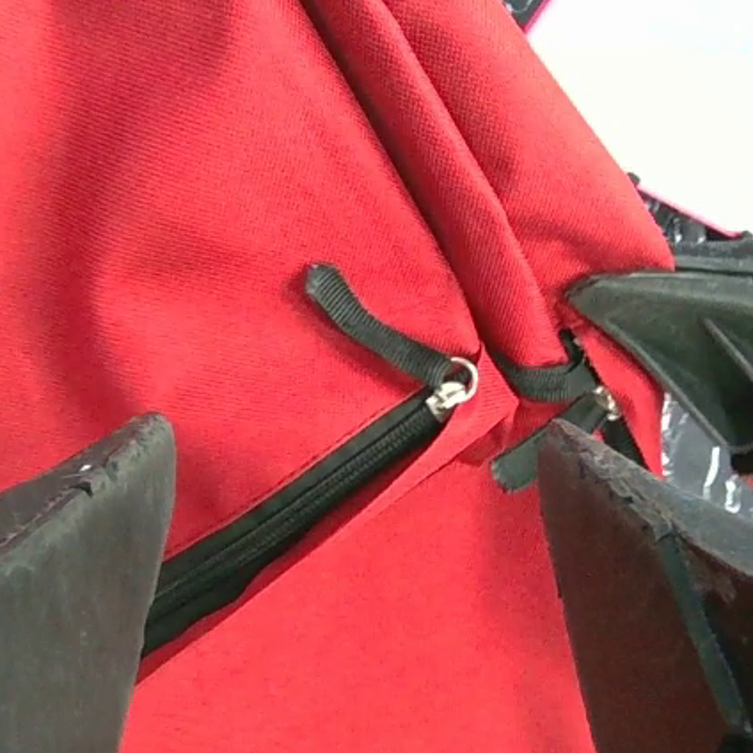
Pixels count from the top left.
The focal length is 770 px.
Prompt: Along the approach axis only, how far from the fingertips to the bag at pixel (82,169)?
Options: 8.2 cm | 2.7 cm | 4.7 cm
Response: 8.2 cm

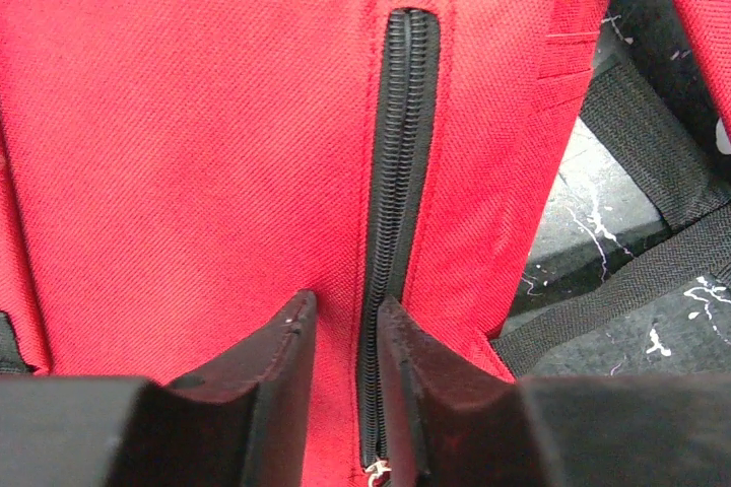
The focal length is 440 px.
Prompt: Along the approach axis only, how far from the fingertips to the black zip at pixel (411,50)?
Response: 2.1 cm.

